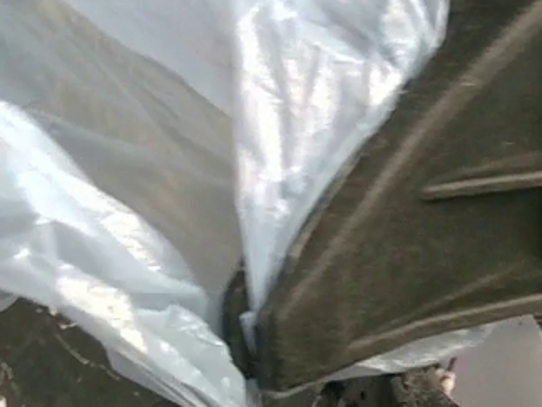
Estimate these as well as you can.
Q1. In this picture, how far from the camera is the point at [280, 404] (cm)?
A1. Relative to the camera, the point at [280, 404] sits at a depth of 37.4 centimeters.

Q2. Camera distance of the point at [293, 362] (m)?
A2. From the viewpoint of this photo, the point at [293, 362] is 0.100 meters away.

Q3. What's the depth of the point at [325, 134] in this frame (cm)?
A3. The point at [325, 134] lies at roughly 10.8 centimeters from the camera.

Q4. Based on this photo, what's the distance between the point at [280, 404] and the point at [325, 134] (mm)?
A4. The estimated distance from the point at [325, 134] to the point at [280, 404] is 290 millimeters.

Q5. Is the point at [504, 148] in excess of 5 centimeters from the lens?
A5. yes

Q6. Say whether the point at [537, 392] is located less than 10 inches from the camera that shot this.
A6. no

